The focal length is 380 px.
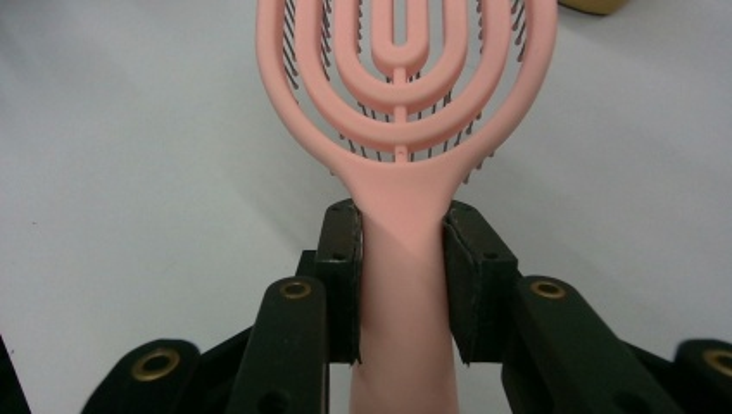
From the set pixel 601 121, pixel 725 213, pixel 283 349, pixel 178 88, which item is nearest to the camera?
pixel 283 349

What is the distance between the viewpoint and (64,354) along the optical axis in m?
0.154

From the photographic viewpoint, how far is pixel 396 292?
0.085 metres

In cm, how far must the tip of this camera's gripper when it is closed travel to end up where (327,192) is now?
7.1

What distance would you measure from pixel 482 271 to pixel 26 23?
1.109ft

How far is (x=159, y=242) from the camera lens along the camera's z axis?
0.566ft

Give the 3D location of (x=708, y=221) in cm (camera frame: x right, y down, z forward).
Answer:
(14.2, 0.6, 15.4)

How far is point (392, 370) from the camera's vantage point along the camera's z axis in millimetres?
82

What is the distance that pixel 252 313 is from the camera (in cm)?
15.4

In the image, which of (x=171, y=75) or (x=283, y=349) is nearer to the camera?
(x=283, y=349)

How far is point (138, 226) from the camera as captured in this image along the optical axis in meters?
0.177

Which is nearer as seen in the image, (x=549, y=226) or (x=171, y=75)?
(x=549, y=226)

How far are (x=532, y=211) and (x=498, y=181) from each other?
0.065ft

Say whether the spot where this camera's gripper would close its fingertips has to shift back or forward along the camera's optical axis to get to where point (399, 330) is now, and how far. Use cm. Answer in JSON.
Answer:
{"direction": "back", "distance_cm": 2.9}

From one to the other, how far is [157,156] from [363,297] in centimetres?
16.0

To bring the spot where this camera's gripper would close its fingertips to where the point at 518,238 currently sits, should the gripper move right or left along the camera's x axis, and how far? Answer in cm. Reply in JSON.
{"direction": "right", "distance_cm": 5.6}

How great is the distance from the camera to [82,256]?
173mm

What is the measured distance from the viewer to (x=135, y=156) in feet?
0.643

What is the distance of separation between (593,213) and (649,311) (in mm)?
43

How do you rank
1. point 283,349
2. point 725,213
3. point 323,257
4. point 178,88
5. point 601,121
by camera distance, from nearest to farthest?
point 283,349, point 323,257, point 725,213, point 601,121, point 178,88

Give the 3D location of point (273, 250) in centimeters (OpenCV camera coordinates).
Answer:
(-4.1, 2.0, 16.6)

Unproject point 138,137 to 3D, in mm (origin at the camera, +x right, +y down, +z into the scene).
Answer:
(-122, -38, 201)

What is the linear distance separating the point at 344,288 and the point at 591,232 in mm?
129

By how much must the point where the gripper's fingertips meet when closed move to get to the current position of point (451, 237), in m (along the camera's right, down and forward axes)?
(0.011, 0.000, -0.027)

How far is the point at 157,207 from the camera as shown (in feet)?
0.594

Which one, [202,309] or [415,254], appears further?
[202,309]
